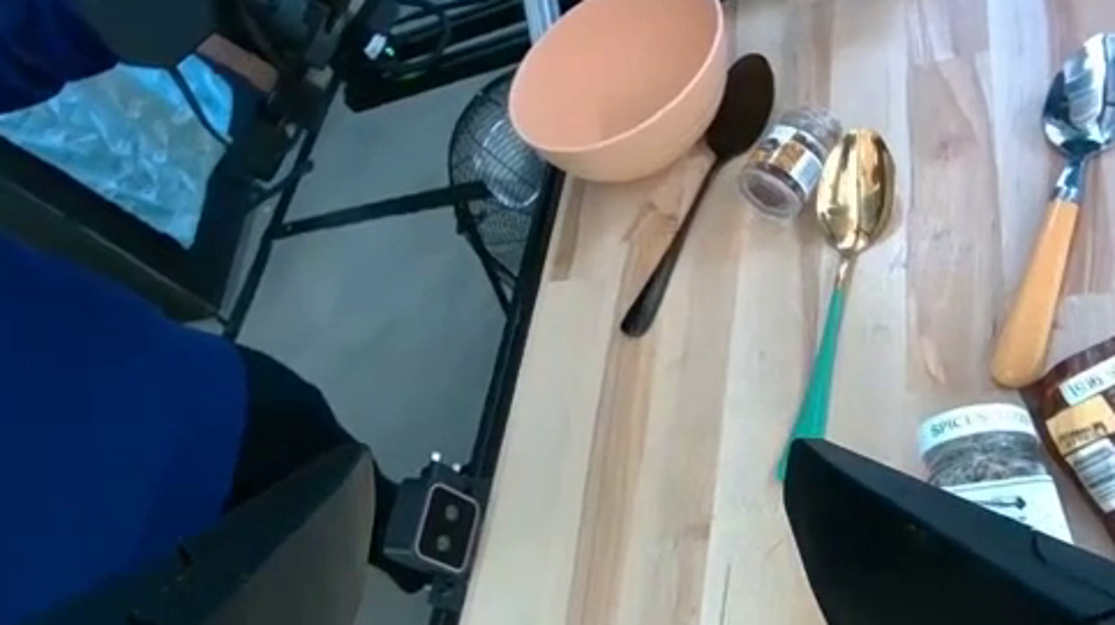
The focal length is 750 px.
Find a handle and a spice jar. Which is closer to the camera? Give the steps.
Handle: pixel (1019, 363), depth ≈ 33.7 cm
Spice jar: pixel (788, 160), depth ≈ 41.7 cm
Compare the depths: 33.7 < 41.7
Answer: handle
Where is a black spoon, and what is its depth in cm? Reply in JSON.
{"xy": [746, 104], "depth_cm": 48.4}
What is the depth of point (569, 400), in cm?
46.5
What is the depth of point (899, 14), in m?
0.473
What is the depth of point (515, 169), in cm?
125.0
